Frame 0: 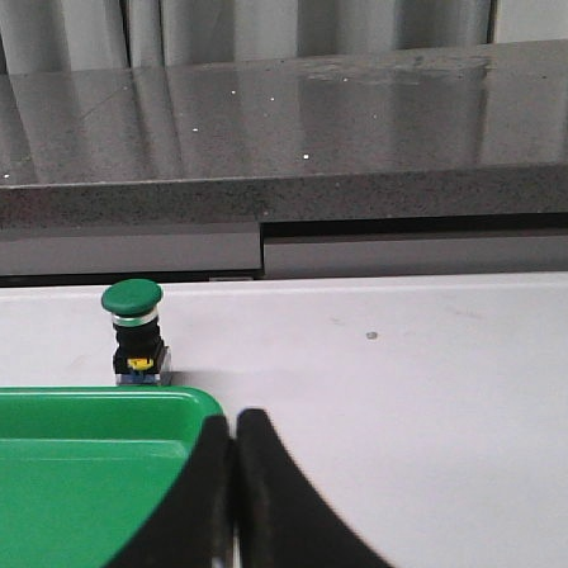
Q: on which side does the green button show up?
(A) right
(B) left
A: B
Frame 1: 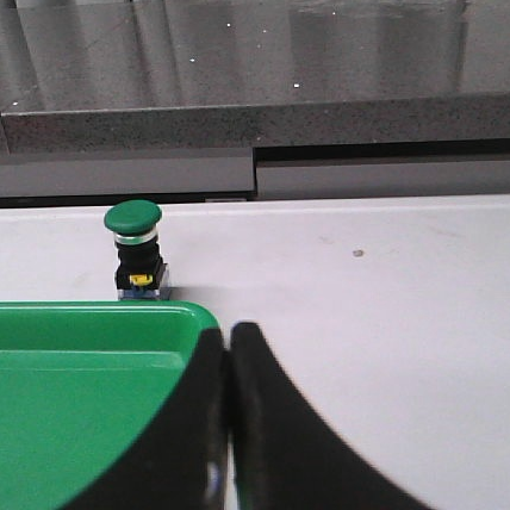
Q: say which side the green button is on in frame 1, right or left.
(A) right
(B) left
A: B
